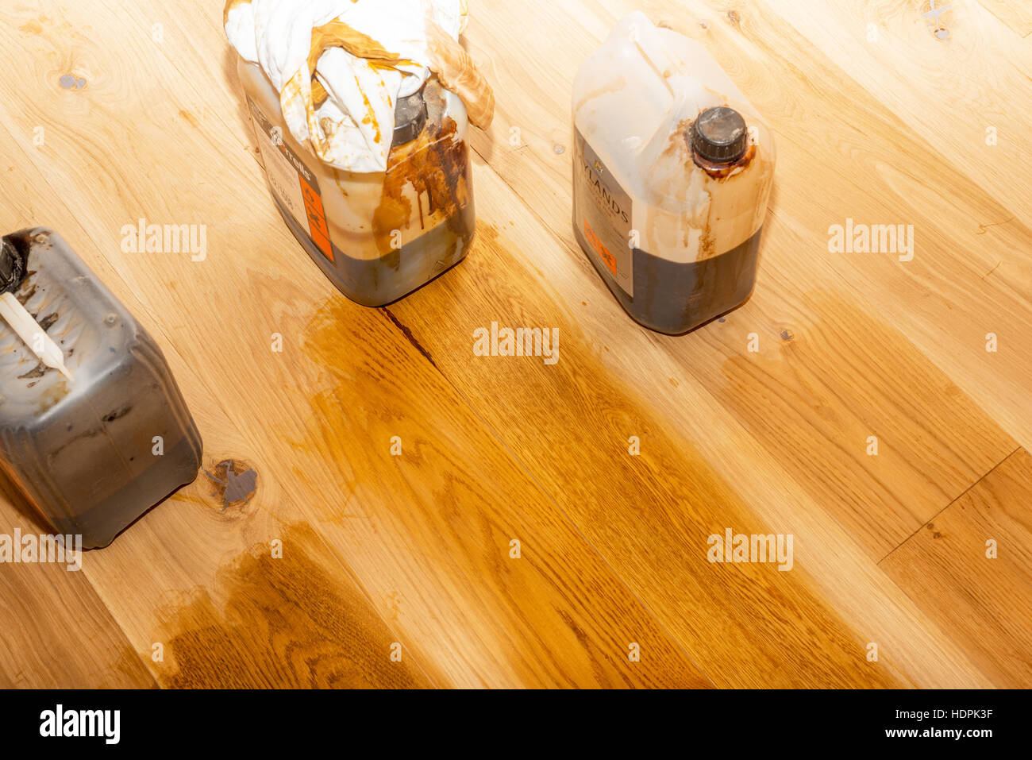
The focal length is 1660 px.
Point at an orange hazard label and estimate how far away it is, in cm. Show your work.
Position in the image: (316, 218)
Edges: (299, 175), (330, 260)
Size in pixels = √((330 - 299)² + (260 - 175)²) = 90 px
True size ≈ 8.9 cm
Depth = focal length · true size / size in pixels = 1660 · 8.9 / 90 = 164.2 cm
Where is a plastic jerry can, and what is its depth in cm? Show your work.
Position in the image: (669, 175)
Edges: (641, 14), (694, 327)
Size in pixels = √((694 - 641)² + (327 - 14)²) = 317 px
True size ≈ 29.4 cm
Depth = focal length · true size / size in pixels = 1660 · 29.4 / 317 = 154.0 cm
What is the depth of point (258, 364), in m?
1.674
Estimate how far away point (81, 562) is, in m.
1.582
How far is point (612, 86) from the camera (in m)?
1.543
